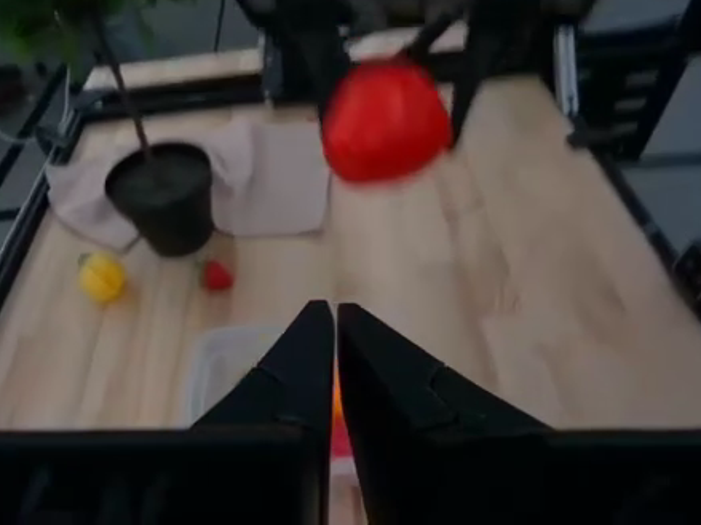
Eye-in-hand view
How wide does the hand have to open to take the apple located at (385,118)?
5.7 cm.
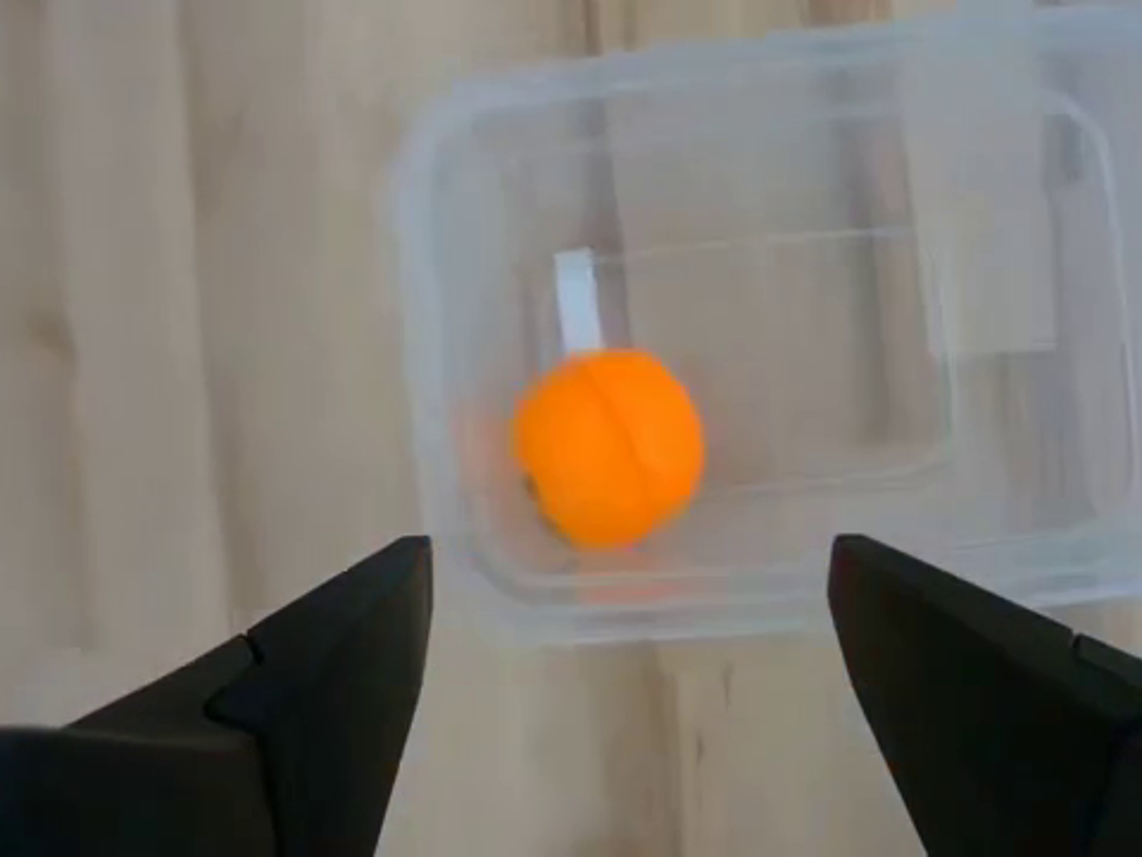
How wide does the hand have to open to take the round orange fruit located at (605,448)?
4.6 cm.
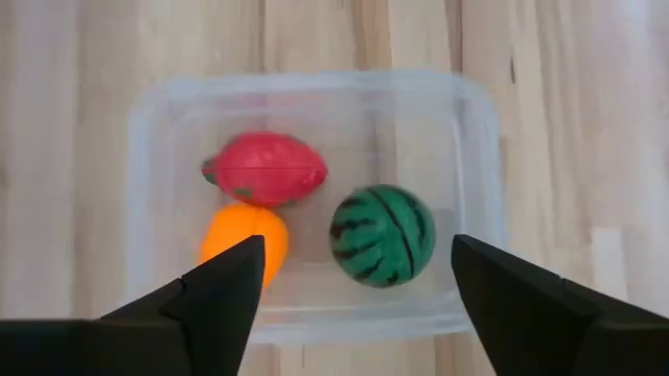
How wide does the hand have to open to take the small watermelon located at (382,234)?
6.0 cm.
